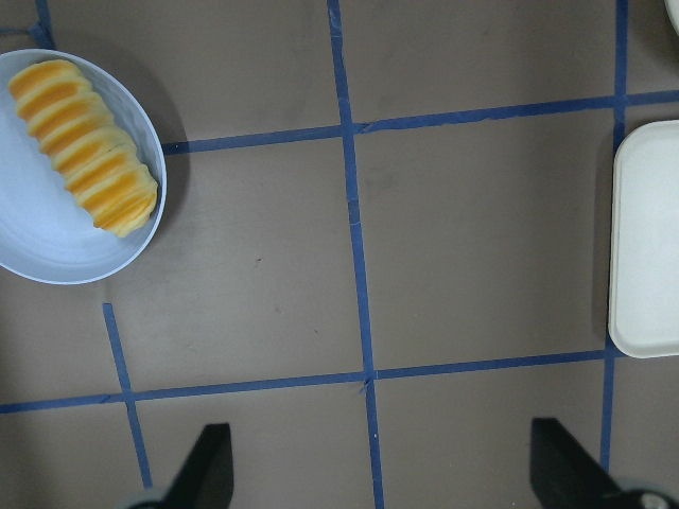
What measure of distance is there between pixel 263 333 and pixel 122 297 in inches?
5.49

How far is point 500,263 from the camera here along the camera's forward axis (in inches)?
18.12

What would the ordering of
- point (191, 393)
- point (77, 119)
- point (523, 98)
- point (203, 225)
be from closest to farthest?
point (77, 119) < point (523, 98) < point (203, 225) < point (191, 393)

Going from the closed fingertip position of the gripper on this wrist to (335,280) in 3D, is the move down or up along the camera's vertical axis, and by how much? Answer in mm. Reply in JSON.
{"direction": "up", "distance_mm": 32}

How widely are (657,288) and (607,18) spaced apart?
0.819 feet

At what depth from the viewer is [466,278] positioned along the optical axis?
46.4 centimetres

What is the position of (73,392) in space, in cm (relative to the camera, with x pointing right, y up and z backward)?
(-27.7, -14.4, -49.7)

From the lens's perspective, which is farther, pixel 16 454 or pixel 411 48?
pixel 16 454

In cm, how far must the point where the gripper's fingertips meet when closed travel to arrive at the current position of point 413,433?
37.3

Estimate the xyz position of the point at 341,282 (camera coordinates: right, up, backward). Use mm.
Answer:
(-5, -30, -466)

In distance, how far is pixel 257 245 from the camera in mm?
458

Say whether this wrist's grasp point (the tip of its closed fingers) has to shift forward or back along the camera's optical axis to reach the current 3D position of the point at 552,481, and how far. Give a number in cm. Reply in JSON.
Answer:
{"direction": "back", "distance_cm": 2.9}

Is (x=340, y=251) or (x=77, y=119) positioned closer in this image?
(x=77, y=119)

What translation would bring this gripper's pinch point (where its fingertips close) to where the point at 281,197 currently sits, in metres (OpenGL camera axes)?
(-0.069, 0.109, -0.287)

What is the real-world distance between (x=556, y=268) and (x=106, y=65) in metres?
0.443

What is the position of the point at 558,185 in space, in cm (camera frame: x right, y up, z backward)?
(19.2, 6.0, -44.2)

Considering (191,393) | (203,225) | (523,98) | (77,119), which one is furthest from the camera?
(191,393)

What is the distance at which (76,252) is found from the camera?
17.87 inches

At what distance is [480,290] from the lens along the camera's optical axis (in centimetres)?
46.7

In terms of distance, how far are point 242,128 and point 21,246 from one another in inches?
9.15

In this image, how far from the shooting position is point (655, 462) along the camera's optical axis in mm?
513

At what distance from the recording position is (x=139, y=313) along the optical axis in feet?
1.560

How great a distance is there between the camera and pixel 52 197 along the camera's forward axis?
1.462 feet

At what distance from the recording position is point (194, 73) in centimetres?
42.0

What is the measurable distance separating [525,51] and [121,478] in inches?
22.80

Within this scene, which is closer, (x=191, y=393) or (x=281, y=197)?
(x=281, y=197)

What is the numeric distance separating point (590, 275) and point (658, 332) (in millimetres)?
93
